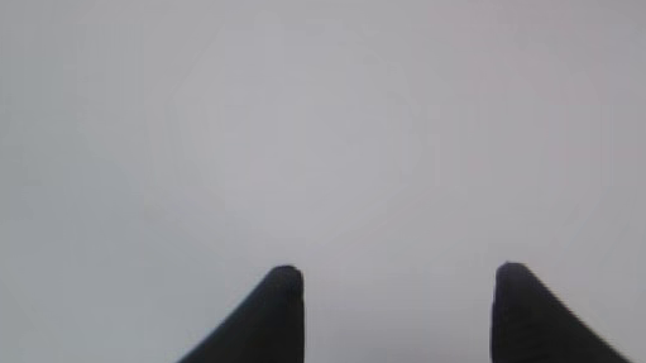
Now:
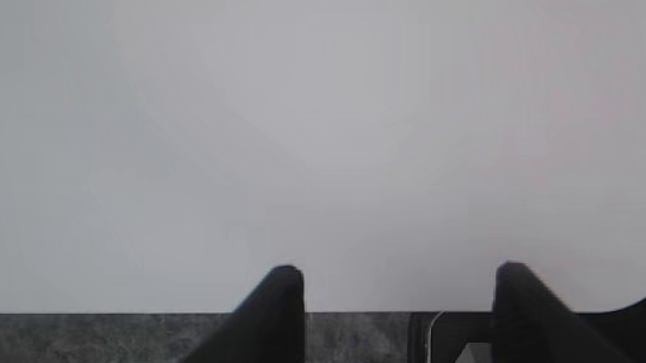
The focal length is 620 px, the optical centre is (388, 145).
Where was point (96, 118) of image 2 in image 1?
[48, 248]
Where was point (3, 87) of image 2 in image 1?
out of view
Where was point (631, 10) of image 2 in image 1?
[563, 142]
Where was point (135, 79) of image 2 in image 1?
[90, 209]
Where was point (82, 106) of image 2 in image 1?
[34, 237]
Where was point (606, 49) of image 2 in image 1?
[542, 177]
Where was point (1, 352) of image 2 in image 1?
out of view
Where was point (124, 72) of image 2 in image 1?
[79, 202]
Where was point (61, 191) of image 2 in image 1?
[5, 325]
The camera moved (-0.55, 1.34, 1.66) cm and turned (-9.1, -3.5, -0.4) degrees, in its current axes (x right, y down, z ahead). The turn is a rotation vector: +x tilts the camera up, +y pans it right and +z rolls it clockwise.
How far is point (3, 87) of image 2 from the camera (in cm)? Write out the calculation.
Match in image 1: out of view, so can't triangulate
Depth by eye ≈ 33.1 cm
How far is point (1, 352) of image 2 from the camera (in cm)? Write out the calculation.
Match in image 1: out of view, so can't triangulate
Depth by eye ≈ 111.1 cm
